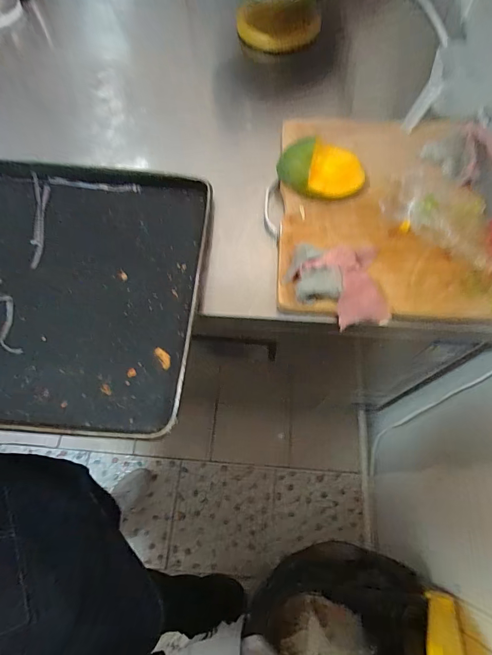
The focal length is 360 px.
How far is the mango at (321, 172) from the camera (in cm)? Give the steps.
Edges: (280, 155), (363, 188)
Actual size: about 13.4 cm
Size in the image = sqrt((363 - 280)^2 + (188 - 155)^2) = 89 px
Distance from the camera = focal length * actual size / size in the image = 360 * 13.4 / 89 = 54.2 cm
